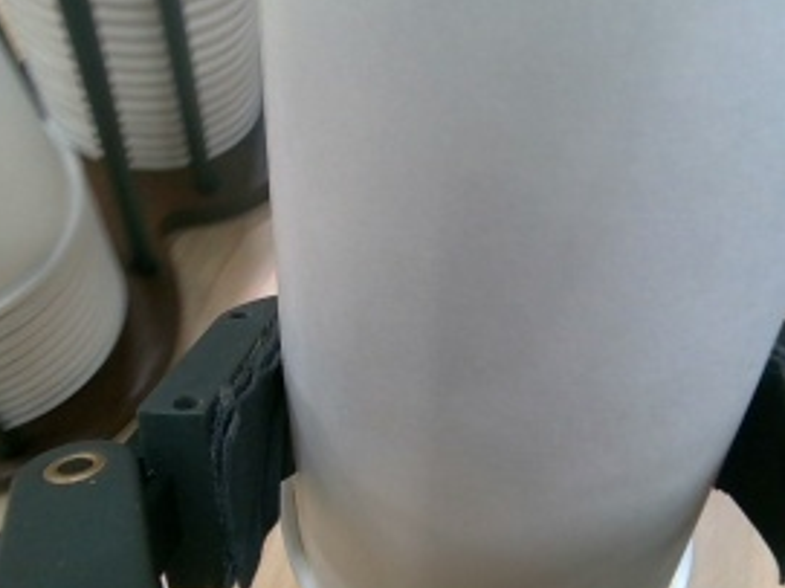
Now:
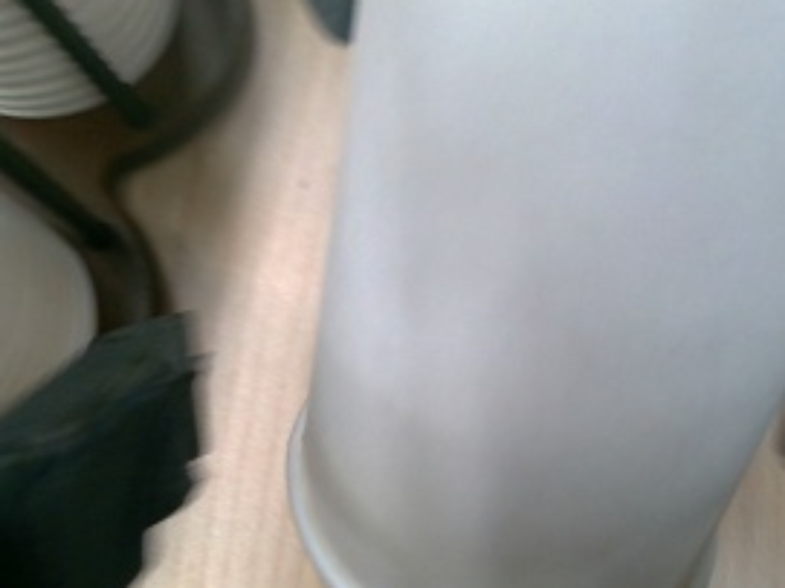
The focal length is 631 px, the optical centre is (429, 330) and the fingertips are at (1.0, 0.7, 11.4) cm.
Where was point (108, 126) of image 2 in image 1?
[182, 186]
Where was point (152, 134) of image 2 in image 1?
[211, 202]
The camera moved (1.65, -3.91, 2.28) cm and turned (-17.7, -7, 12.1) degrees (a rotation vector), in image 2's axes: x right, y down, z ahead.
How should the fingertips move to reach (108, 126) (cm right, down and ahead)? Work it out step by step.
Match in image 1: (182, 186)
Lens distortion: small
Without the rotation = (182, 186) rotated by (17.7, 7, -12.1) degrees = (198, 26)
Disparity in y = 26 - 126 = -100 px
Pixels from centre = 26 - 330 = -304 px
Depth = (focal length * move down - pixels from centre * move ahead) / disparity = (631 * (-3.91) - (-304) * 2.28) / (-100) = (-2467.21 - (-693.12)) / (-100) = -1774.09 / (-100) = 17.7 cm
Right of the camera = (x - centre x) * depth / focal length = (108 - 429) * 17.7 / 631 = -9.0 cm
Down from the camera = (y - centre y) * depth / focal length = (126 - 330) * 17.7 / 631 = -5.7 cm
Offset = (right, down, depth) - fingertips = (-9.0, -5.7, 17.7) - (1.0, 0.7, 11.4) = (-10.0, -6.4, 6.3) cm
Would the fingertips close on that exact spot? no
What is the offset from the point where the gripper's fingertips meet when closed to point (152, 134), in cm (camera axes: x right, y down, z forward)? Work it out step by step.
Match in image 1: (211, 202)
Lens distortion: small
Without the rotation = (211, 202) rotated by (17.7, 7, -12.1) degrees = (231, 36)
Disparity in y = 36 - 134 = -98 px
Pixels from centre = 36 - 330 = -294 px
Depth = (focal length * move down - pixels from centre * move ahead) / disparity = (631 * (-3.91) - (-294) * 2.28) / (-98) = (-2467.21 - (-670.32)) / (-98) = -1796.89 / (-98) = 18.3 cm
Right of the camera = (x - centre x) * depth / focal length = (152 - 429) * 18.3 / 631 = -8.0 cm
Down from the camera = (y - centre y) * depth / focal length = (134 - 330) * 18.3 / 631 = -5.7 cm
Offset = (right, down, depth) - fingertips = (-8.0, -5.7, 18.3) - (1.0, 0.7, 11.4) = (-9.0, -6.4, 6.9) cm
Would the fingertips close on that exact spot? no
